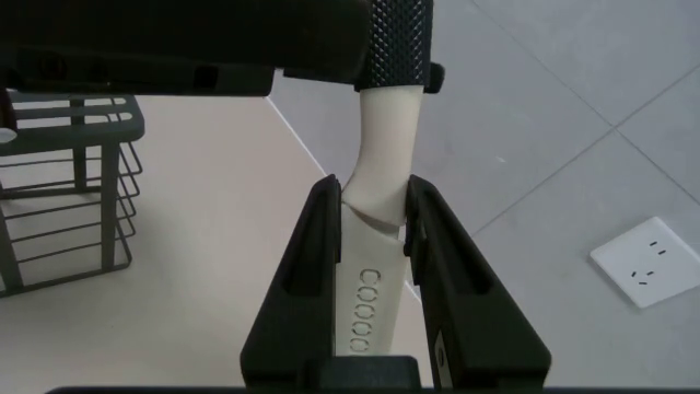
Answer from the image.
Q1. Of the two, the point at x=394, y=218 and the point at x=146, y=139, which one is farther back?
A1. point at x=146, y=139

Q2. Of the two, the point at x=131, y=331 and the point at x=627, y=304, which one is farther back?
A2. point at x=627, y=304

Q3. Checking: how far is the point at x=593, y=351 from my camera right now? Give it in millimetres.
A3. 496

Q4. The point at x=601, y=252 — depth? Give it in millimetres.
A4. 465

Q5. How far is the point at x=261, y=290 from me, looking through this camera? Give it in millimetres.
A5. 448

